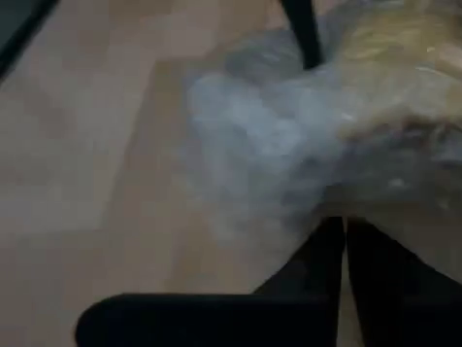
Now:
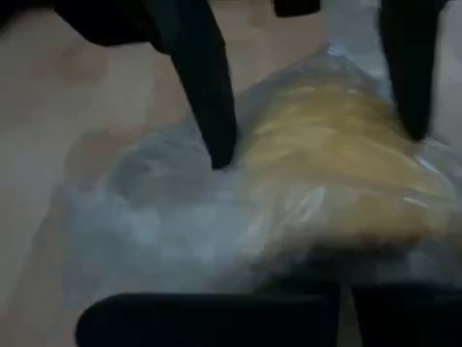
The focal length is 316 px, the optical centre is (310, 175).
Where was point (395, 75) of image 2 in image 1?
moved
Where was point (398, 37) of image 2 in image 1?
moved
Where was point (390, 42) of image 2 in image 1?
moved
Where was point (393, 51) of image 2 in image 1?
moved
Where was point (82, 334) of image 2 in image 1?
on the gripper
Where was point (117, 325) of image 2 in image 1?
on the gripper
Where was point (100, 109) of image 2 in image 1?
[175, 29]
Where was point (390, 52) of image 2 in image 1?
moved
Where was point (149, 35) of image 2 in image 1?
moved
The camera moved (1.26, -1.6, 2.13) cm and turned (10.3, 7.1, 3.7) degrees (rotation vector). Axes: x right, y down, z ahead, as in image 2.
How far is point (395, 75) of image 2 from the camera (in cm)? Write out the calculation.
In image 1: it moved, so can't triangulate
Depth ≈ 12.6 cm
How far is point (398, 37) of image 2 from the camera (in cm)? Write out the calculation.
In image 1: it moved, so can't triangulate
Depth ≈ 12.0 cm
